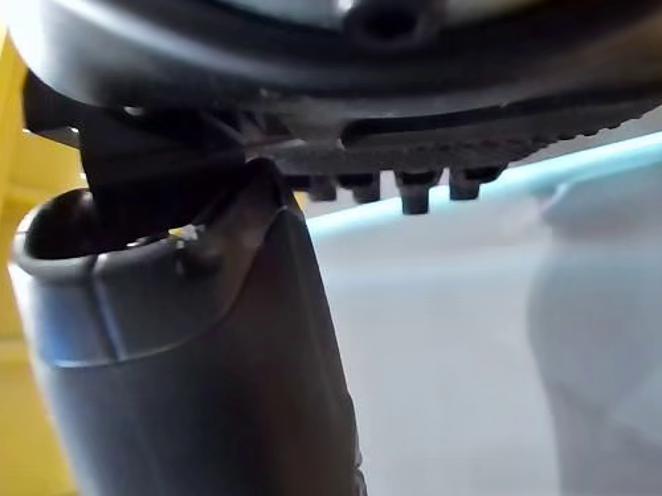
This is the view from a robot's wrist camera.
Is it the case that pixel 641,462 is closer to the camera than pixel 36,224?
No

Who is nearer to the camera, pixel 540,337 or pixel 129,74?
Pixel 129,74

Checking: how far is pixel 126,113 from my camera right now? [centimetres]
Approximately 6.6 centimeters

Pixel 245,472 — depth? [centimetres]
Approximately 6.4 centimeters

